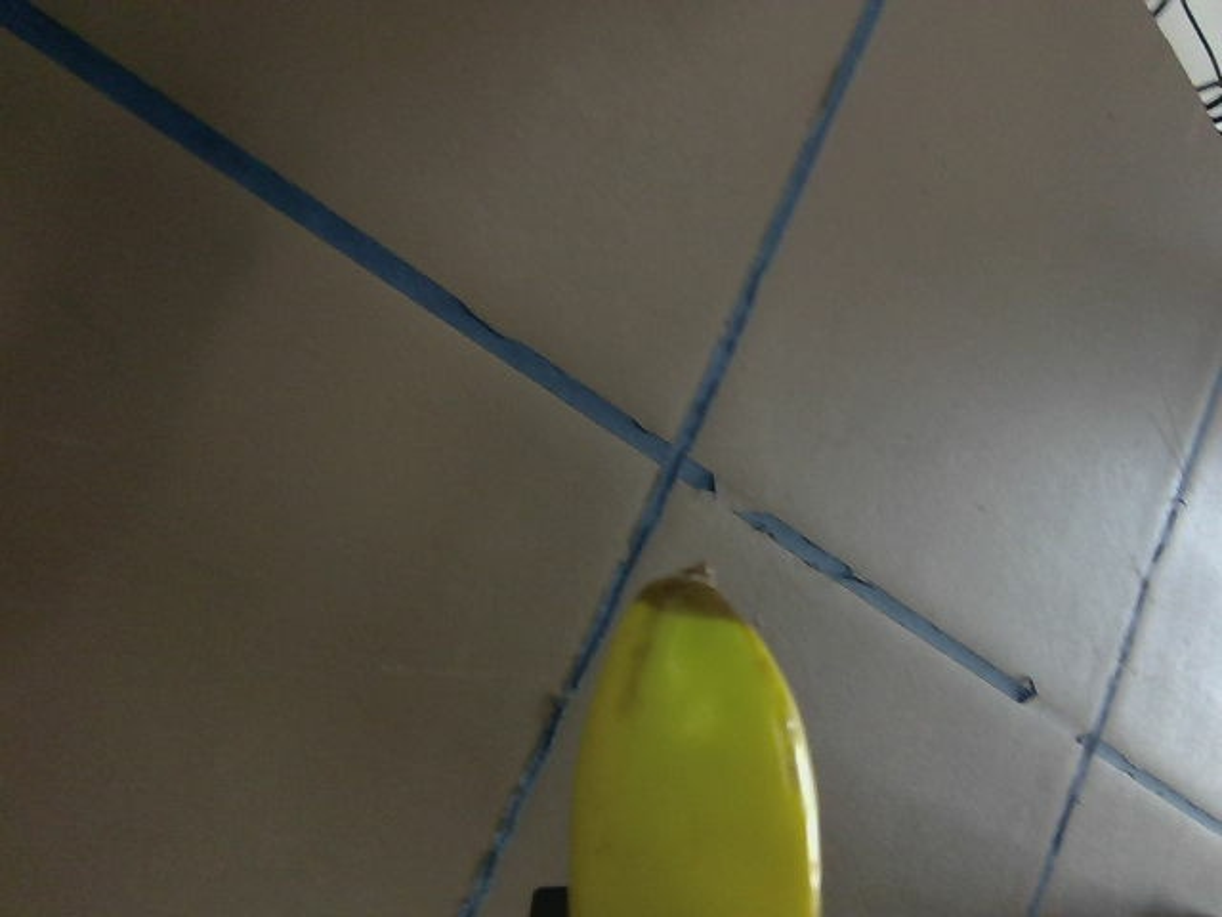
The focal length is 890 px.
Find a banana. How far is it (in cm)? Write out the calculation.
Pixel: (694, 797)
Opposite edges: (581, 742), (804, 742)
Span in pixels = 804 - 581 = 223 px
Actual span ~ 4.2 cm
Distance = focal length * actual span / span in pixels = 890 * 4.2 / 223 = 16.8 cm
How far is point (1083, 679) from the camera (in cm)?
57.2
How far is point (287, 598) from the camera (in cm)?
29.9
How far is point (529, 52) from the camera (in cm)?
32.5
